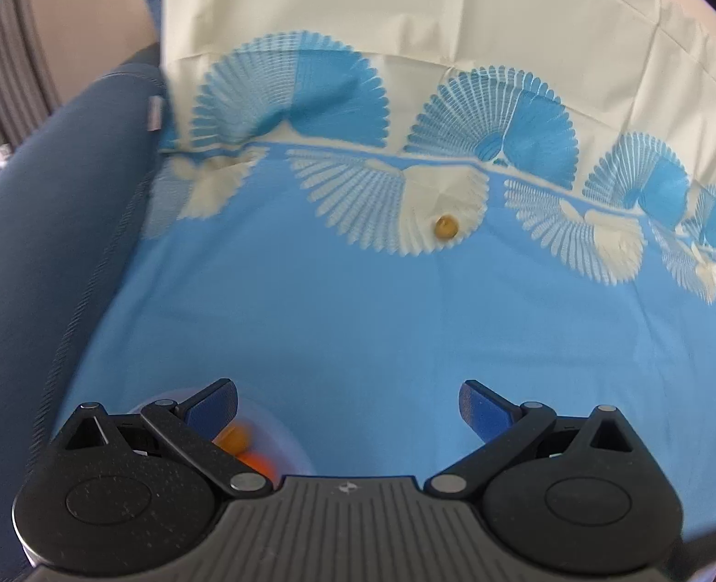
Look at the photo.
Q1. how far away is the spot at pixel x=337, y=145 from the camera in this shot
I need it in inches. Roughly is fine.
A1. 15 in

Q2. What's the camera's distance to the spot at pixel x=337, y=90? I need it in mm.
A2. 360 mm

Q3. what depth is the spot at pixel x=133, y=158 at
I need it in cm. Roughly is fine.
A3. 33 cm

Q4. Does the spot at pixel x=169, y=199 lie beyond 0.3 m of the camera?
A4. Yes

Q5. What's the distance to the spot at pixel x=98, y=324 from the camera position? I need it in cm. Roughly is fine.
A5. 27 cm

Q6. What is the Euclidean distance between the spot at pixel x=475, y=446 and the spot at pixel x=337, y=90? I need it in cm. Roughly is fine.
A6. 41 cm

